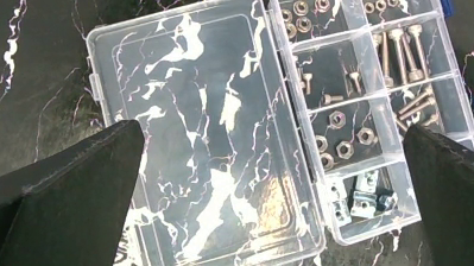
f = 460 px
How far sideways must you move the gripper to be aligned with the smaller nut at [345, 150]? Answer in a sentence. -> Taken left-right from the claw, the smaller nut at [345, 150] is located 5.4 cm right.
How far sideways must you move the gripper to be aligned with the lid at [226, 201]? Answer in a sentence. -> Taken left-right from the claw, the lid at [226, 201] is located 4.0 cm left.
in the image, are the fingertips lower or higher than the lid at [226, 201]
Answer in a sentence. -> The fingertips are higher in the image.
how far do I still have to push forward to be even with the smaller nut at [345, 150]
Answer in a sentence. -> Looking down the gripper's axis, the fingertips are behind the smaller nut at [345, 150] by 11.8 cm.
